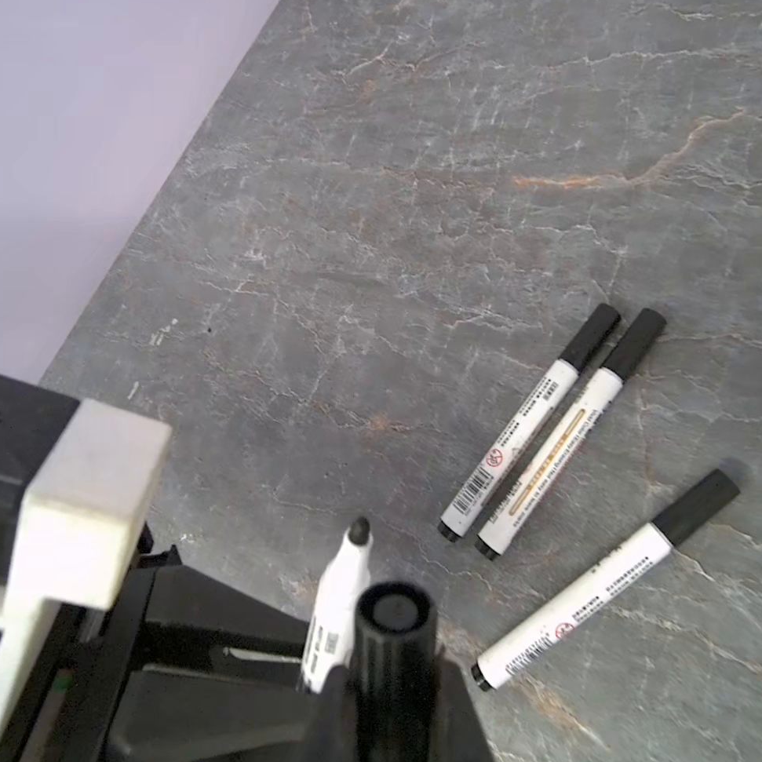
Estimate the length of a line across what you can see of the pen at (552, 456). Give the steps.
Actual span ≈ 13.7 cm
Endpoints: (483, 554), (656, 312)
Span in pixels = √((656 − 483)² + (554 − 312)²) = 297 px
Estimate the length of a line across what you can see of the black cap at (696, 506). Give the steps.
Actual span ≈ 3.4 cm
Endpoints: (663, 534), (730, 478)
Span in pixels = √((730 − 663)² + (534 − 478)²) = 87 px
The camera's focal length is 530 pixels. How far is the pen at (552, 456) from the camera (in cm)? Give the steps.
Depth = focal length × actual span ÷ span in pixels = 530 × 13.7 ÷ 297 = 24.4 cm
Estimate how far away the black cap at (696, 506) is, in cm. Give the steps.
Depth = focal length × actual span ÷ span in pixels = 530 × 3.4 ÷ 87 = 20.7 cm
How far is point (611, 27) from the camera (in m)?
0.334
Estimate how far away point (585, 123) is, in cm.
32.1
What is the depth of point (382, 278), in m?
0.364
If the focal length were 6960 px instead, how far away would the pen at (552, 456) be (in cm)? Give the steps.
Depth = focal length × actual span ÷ span in pixels = 6960 × 13.7 ÷ 297 = 321.1 cm
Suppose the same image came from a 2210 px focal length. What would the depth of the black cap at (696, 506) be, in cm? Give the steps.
Depth = focal length × actual span ÷ span in pixels = 2210 × 3.4 ÷ 87 = 86.4 cm
